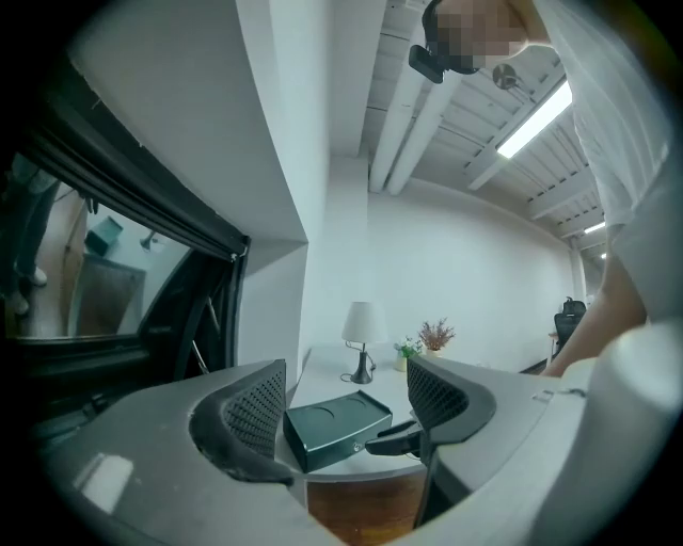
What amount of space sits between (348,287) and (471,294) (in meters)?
1.435

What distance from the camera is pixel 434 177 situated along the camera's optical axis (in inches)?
66.49

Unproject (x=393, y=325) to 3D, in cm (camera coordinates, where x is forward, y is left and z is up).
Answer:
(140.6, -45.0, -48.1)

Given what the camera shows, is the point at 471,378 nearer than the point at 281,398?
Yes

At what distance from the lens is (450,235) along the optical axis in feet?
5.348

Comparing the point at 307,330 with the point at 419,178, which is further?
the point at 419,178

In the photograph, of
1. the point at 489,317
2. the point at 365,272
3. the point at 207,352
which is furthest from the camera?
the point at 489,317

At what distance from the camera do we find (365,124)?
1.245 metres

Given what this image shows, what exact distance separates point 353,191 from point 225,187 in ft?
4.227

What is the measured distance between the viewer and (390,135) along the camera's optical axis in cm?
95.1

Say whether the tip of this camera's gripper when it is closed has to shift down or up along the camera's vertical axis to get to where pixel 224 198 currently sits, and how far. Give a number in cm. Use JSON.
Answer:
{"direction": "up", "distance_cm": 26.1}

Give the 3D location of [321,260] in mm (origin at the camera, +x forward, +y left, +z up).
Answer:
(1305, 184, 106)

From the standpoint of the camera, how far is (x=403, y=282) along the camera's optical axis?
4.873ft

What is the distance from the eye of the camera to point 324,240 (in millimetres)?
1333

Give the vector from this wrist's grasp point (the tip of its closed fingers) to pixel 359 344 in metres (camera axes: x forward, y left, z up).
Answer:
(1.126, -0.112, -0.526)

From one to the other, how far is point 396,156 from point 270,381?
177.2 centimetres

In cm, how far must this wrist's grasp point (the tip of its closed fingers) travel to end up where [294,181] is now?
41.1

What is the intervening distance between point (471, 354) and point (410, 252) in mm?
1380

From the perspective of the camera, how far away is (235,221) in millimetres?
500

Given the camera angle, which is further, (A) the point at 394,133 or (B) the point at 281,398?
(A) the point at 394,133

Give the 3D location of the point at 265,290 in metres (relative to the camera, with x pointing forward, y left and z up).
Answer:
(0.643, 0.336, -0.073)

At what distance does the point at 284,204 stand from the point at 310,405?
542 mm

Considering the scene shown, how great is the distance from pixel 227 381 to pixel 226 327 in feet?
2.098

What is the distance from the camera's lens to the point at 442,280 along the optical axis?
5.016 ft

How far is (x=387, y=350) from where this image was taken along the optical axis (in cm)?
115.1

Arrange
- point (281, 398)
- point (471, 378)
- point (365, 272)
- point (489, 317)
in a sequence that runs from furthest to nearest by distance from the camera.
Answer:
point (489, 317) > point (365, 272) > point (281, 398) > point (471, 378)

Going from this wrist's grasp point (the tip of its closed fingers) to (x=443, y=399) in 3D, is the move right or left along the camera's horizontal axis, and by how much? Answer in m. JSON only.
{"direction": "right", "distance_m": 0.045}
